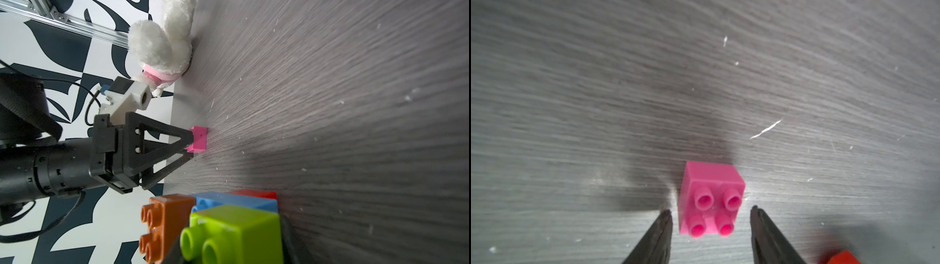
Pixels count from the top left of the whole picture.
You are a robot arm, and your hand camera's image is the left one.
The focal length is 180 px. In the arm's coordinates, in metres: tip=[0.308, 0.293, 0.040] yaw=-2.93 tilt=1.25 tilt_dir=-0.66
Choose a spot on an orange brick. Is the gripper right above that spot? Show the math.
Orange brick: pixel (164, 225)
Going straight down, the gripper lands at: (282, 220)
Gap right in the picture ≈ -0.016 m
Gap up in the picture ≈ -0.001 m
Picture right, in the arm's axes = (cos(yaw), sin(yaw)) = (cos(-2.93), sin(-2.93)) = (-0.978, -0.210)
Picture up, in the arm's axes = (-sin(yaw), cos(yaw)) = (0.210, -0.978)
Move = gap right × picture right + gap up × picture up = -0.016 × (-0.978, -0.210) + (-0.001) × (0.210, -0.978) = (0.015, 0.004) m
New position = tip + move = (0.308, 0.293) + (0.015, 0.004) = (0.323, 0.297) m
Distance to move = √(0.015² + 0.004²) = 0.016 m
Lined up (within 0.02 m)? 0.016 < 0.02, so yes
